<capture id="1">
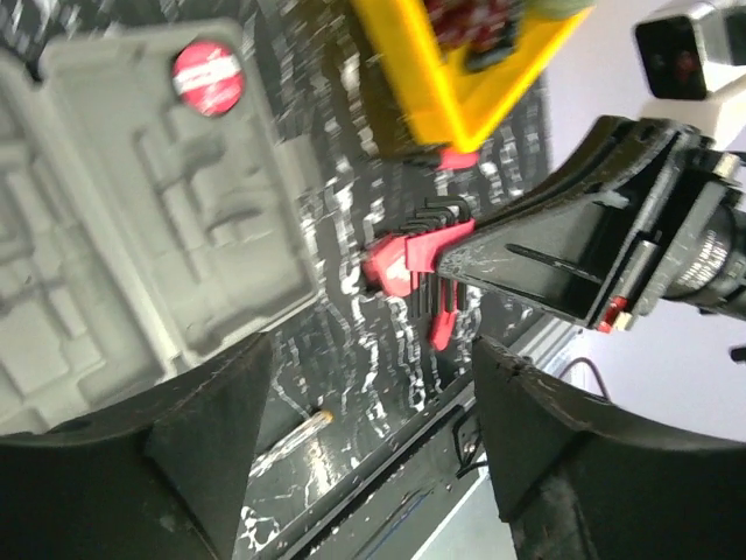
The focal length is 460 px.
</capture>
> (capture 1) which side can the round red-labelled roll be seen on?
Left
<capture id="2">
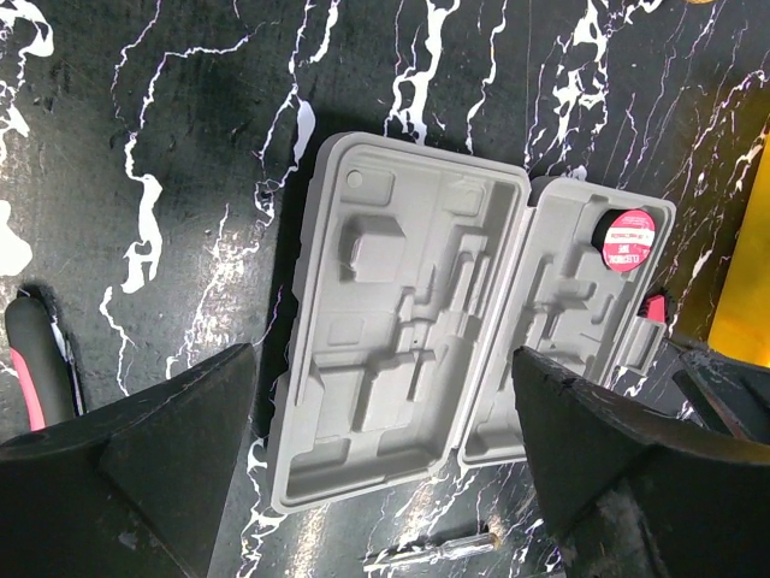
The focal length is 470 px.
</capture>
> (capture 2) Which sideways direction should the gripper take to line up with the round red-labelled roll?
Right
